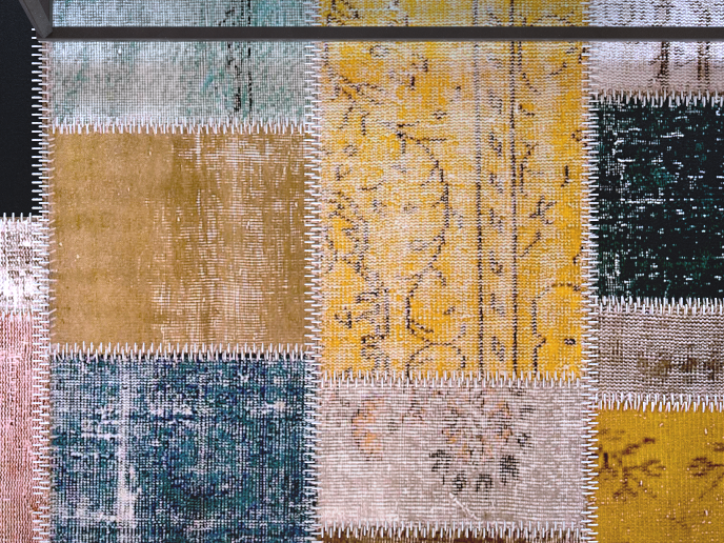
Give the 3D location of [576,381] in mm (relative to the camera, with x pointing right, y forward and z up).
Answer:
(233, 1041, -120)

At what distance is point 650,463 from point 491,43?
49 cm

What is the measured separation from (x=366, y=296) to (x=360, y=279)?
2 cm

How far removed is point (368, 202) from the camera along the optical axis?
1018 mm

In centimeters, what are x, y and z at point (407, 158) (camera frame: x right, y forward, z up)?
(5, 102, 12)

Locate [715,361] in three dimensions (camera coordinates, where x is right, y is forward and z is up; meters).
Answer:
(0.38, 1.05, -0.10)

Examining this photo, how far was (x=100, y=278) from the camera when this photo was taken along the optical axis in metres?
1.01

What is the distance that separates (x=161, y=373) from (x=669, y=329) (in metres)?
0.56

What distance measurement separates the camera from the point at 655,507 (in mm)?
1054

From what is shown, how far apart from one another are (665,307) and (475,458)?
27cm

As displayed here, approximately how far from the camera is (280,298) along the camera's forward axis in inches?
40.1

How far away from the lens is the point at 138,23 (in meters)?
1.00

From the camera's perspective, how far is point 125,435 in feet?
3.34

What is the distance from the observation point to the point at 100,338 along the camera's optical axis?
3.32ft

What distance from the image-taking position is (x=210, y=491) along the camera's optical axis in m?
1.03

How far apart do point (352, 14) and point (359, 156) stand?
0.16 metres

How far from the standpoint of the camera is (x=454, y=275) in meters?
1.03

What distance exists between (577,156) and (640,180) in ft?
0.24
